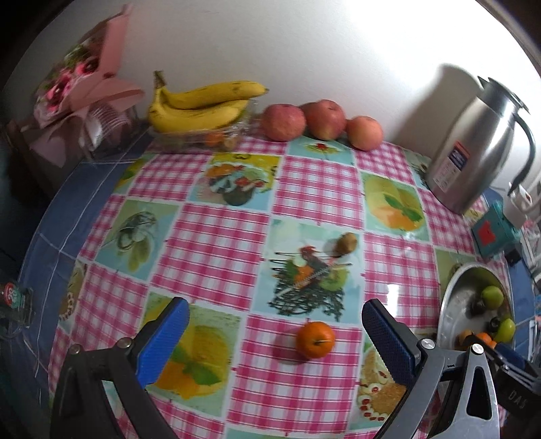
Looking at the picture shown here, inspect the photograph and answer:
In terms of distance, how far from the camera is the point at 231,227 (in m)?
0.262

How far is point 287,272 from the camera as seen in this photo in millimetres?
236

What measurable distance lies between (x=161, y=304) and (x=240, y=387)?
129 millimetres

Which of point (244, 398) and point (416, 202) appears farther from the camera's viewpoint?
point (416, 202)

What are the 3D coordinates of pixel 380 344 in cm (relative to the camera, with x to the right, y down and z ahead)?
(5.5, 5.5, 8.7)

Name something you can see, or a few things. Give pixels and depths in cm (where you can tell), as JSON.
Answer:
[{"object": "lone tangerine", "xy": [316, 339], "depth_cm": 17.1}, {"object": "steel flask", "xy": [473, 149]}, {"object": "checked desk", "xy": [216, 236], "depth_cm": 25.5}]

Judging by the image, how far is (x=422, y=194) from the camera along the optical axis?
0.310 meters

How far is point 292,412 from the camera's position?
156 mm

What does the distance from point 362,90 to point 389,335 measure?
42.5cm

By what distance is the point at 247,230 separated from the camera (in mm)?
261

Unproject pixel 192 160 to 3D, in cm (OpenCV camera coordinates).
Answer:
(-14.4, -13.8, 32.9)

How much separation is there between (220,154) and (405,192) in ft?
1.088

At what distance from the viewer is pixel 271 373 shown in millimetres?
179

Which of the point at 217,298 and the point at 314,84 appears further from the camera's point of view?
the point at 314,84

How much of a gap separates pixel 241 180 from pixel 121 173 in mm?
263

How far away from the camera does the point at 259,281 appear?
229mm

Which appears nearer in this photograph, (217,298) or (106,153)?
(217,298)

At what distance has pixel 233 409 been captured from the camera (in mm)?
155
